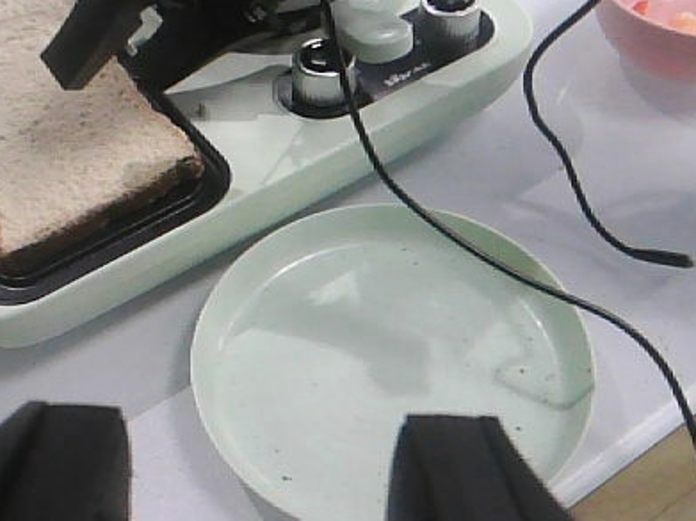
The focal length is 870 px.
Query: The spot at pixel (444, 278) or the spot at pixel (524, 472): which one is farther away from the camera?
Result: spot at pixel (444, 278)
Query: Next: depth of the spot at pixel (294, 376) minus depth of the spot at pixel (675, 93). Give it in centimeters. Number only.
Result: -13.6
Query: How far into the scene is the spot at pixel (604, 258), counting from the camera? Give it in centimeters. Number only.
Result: 47.4
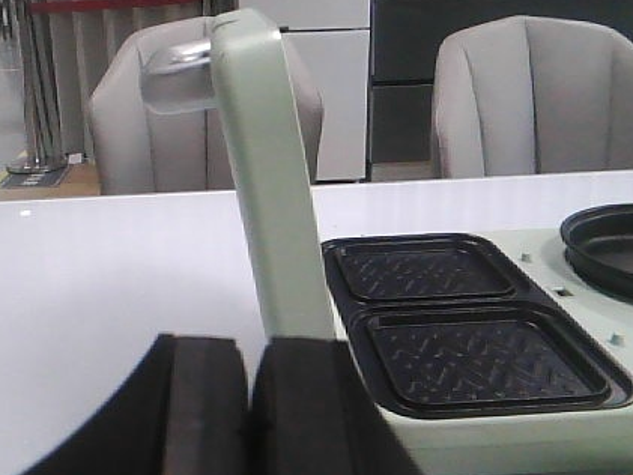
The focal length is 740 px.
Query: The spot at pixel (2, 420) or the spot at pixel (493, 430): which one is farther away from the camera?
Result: spot at pixel (2, 420)
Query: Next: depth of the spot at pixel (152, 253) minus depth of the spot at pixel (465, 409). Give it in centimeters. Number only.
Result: 35.1
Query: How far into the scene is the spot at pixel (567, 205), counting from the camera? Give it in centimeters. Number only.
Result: 87.2
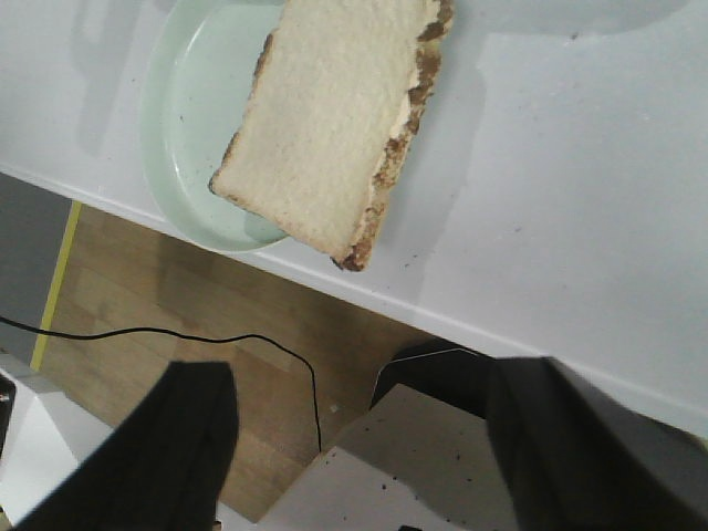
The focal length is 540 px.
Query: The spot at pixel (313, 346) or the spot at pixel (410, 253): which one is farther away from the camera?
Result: spot at pixel (313, 346)
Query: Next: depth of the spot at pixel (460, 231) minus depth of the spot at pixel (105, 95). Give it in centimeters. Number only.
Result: -16.2
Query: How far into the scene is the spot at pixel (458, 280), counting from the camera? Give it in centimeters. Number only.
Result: 26.1
